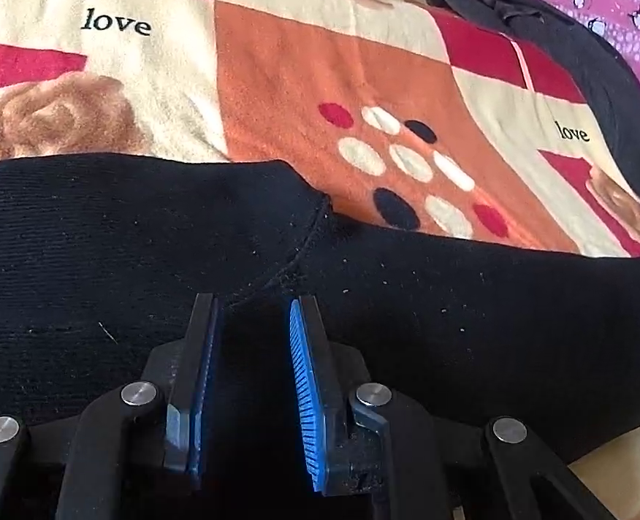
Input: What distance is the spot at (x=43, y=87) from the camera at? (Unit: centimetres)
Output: Around 21.7 centimetres
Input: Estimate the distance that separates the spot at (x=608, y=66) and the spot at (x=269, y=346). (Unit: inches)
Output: Around 35.5 inches
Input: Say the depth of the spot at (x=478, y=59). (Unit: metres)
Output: Around 0.453 metres
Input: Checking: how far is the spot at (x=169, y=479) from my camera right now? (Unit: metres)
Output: Around 0.066 metres
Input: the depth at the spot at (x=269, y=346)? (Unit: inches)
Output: Around 5.1 inches
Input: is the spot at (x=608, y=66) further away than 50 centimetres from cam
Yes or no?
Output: Yes
